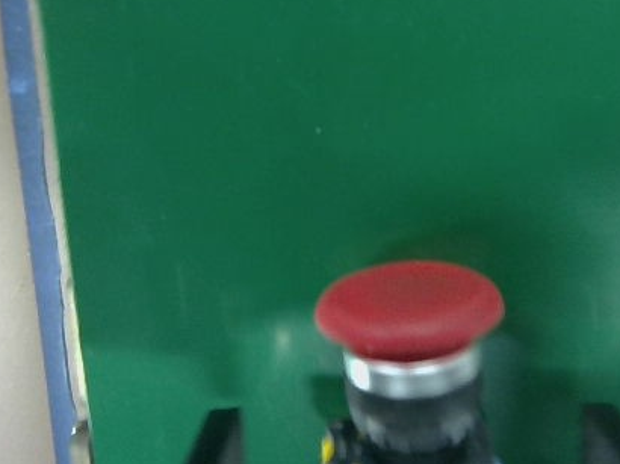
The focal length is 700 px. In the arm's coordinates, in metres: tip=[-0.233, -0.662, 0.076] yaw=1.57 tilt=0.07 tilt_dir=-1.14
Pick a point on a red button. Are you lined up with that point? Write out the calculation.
Red button: pixel (407, 310)
Going straight down, the gripper lands at: (407, 436)
Offset right in the picture ≈ 0.000 m
Offset up in the picture ≈ 0.035 m
Picture right, in the arm's axes = (cos(yaw), sin(yaw)) = (cos(1.57), sin(1.57)) = (0.001, 1.000)
Picture up, in the arm's axes = (-sin(yaw), cos(yaw)) = (-1.000, 0.001)
Move = offset right × picture right + offset up × picture up = 0.000 × (0.001, 1.000) + 0.035 × (-1.000, 0.001) = (-0.035, 0.000) m
Target = tip + move = (-0.233, -0.662) + (-0.035, 0.000) = (-0.268, -0.662) m
Length of the move = √((-0.035)² + 0.000²) = 0.035 m
Lined up (within 0.02 m)? 0.035 ≥ 0.02, so no
